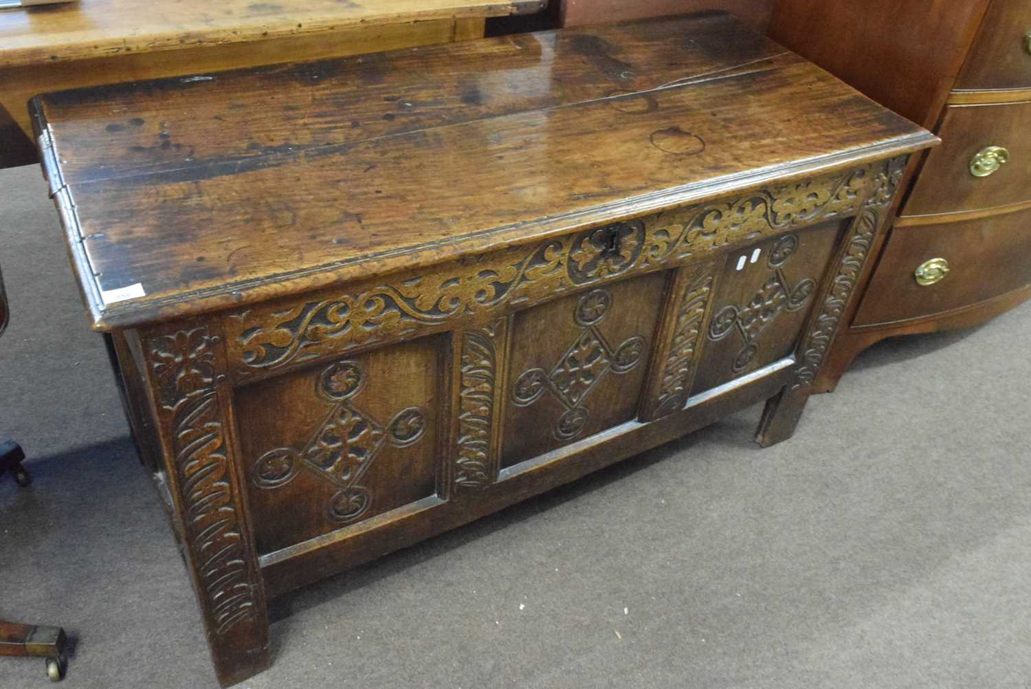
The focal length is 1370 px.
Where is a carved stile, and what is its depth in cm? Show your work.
Position in the image: (205, 485)
Edge pixels: (174, 333), (249, 652)
Size in the image = √((249 - 174)² + (652 - 333)²) = 328 px
True size ≈ 44.3 cm
Distance from the camera = focal length · true size / size in the image = 1370 · 44.3 / 328 = 185.0 cm
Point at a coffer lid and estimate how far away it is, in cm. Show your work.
Position in the image: (429, 155)
Edge pixels: (58, 204), (924, 130)
Size in the image = √((924 - 58)² + (204 - 130)²) = 869 px
True size ≈ 126.3 cm
Distance from the camera = focal length · true size / size in the image = 1370 · 126.3 / 869 = 199.1 cm
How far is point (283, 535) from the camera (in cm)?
203.7
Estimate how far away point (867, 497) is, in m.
2.581
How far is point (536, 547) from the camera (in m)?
2.394
